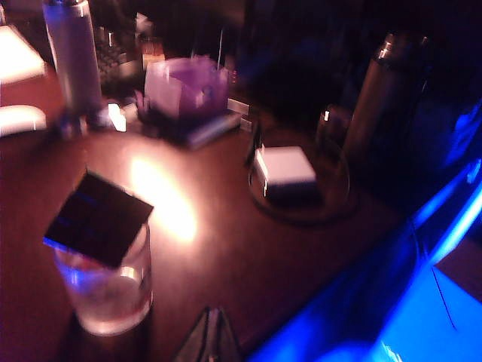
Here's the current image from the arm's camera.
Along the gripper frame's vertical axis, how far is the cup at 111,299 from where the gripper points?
down 16.1 cm
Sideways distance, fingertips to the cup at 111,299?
left 10.9 cm
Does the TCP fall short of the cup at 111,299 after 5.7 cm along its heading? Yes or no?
yes
